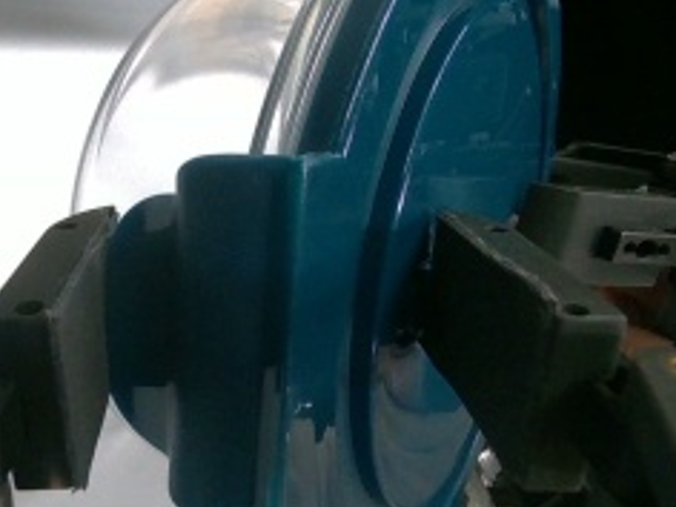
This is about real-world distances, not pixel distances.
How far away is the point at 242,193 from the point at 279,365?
0.024 m

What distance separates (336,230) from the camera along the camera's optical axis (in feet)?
0.296

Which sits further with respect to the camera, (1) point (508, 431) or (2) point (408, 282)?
(2) point (408, 282)

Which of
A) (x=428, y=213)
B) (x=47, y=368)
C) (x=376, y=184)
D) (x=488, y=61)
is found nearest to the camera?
(x=47, y=368)

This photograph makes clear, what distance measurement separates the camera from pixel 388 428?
0.419ft

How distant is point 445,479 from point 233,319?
11.3 cm

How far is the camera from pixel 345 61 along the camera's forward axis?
0.302 ft

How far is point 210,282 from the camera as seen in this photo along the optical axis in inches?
3.39

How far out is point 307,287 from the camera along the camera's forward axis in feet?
0.285

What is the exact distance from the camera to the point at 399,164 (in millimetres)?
103

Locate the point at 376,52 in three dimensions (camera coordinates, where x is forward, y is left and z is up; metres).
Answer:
(0.093, -0.005, 0.029)

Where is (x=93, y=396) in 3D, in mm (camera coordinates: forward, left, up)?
(87, 36, -21)

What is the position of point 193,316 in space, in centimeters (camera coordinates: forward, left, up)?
(8.8, 2.1, -0.9)

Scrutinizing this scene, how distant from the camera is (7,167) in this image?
0.683 feet

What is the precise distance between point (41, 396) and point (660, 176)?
0.223 meters

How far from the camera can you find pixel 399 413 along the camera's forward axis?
0.132m

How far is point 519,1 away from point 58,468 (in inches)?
5.58

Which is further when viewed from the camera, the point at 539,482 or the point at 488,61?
the point at 488,61

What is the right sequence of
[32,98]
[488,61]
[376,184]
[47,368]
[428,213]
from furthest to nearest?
[32,98] > [488,61] > [428,213] > [376,184] > [47,368]

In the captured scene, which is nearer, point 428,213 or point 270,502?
point 270,502

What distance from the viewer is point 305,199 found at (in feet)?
0.267

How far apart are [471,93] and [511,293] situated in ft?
0.203

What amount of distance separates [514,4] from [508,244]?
78 mm
